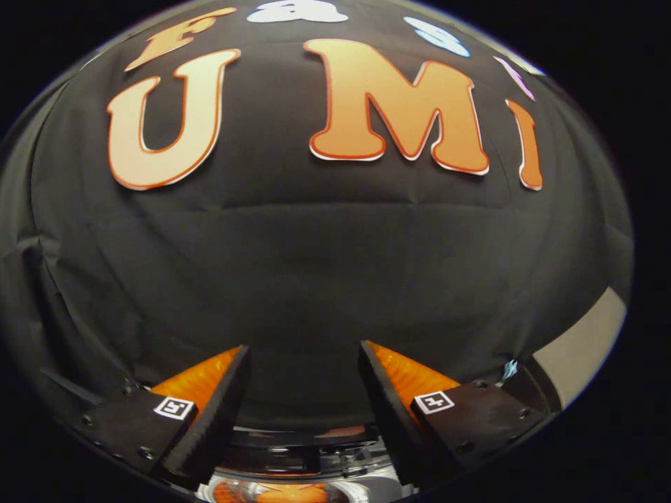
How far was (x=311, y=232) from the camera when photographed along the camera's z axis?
1.283 ft

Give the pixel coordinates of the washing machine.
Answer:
(297, 455)

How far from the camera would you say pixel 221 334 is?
45.0 cm

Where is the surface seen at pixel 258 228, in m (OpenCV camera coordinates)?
(-0.130, -0.046, 0.375)

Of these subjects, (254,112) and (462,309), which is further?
(462,309)

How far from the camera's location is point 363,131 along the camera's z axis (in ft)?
1.10

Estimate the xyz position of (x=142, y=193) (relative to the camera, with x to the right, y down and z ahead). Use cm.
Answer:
(-36.5, -13.6, 31.3)

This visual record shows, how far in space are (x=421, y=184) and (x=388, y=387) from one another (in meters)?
0.39

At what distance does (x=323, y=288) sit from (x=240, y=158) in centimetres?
31.1

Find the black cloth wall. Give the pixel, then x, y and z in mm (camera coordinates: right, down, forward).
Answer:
[297,266], at (-68, 31, 410)

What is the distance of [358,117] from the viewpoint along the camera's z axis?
1.066 feet

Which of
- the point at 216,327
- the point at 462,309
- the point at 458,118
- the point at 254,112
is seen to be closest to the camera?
the point at 254,112

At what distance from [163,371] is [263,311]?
20.06 inches

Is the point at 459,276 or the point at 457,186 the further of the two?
the point at 459,276

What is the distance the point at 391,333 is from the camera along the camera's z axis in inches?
19.87

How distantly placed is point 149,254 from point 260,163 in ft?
1.03

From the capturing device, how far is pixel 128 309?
0.41 m

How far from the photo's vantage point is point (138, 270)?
1.210 feet

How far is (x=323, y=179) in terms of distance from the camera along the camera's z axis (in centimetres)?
36.0
